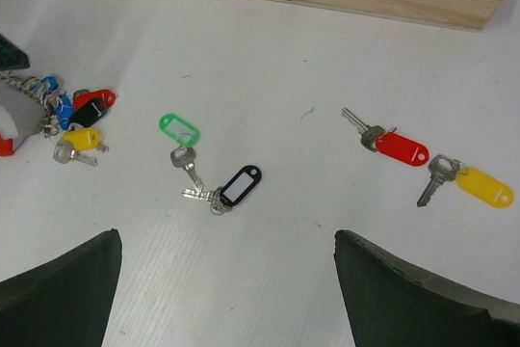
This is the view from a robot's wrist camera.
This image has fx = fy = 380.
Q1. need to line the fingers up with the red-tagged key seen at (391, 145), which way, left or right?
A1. Right

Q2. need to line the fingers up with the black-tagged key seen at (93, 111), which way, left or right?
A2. Left

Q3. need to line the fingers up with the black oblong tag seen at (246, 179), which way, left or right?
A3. Right

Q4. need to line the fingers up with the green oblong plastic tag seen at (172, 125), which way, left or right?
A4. Left

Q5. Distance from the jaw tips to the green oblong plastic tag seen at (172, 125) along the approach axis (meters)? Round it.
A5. Approximately 0.22 meters

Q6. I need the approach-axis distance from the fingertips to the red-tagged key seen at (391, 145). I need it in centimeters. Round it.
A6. Approximately 17 centimeters

